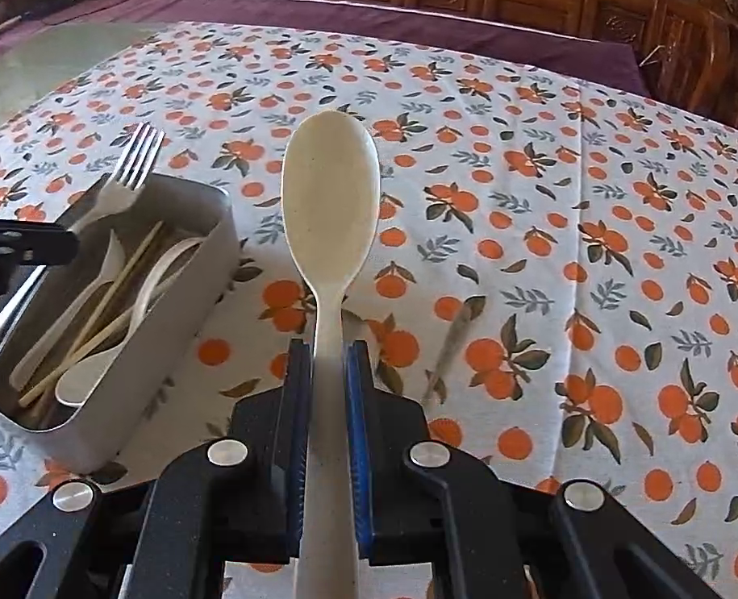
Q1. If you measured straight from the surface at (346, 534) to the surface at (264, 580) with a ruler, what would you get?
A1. about 15.2 centimeters

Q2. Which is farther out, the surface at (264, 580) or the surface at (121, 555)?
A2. the surface at (264, 580)

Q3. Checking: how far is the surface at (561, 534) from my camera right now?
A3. about 6.8 centimeters

